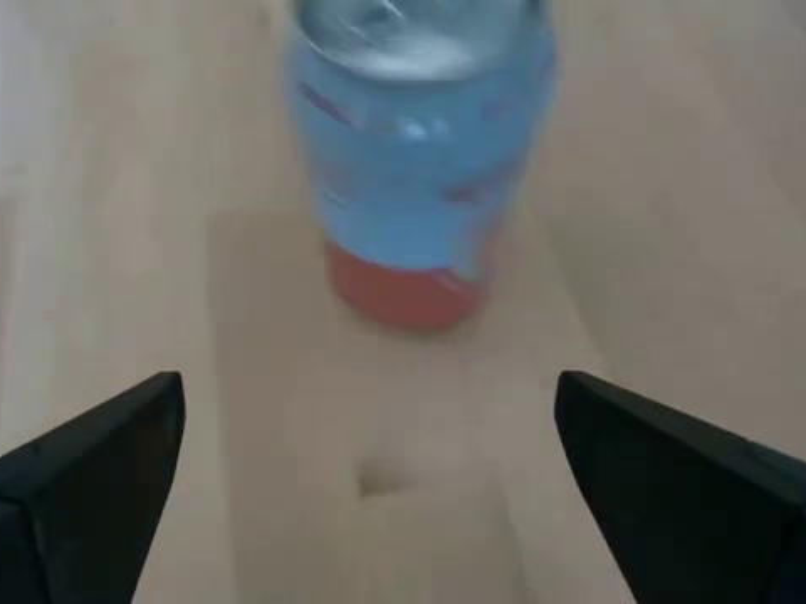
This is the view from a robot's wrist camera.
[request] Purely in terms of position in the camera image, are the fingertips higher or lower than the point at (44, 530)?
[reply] Higher.
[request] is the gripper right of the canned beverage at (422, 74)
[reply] No
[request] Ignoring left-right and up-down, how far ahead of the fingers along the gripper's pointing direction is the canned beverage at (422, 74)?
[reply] About 1.3 in.
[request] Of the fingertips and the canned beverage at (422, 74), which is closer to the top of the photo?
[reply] The canned beverage at (422, 74).
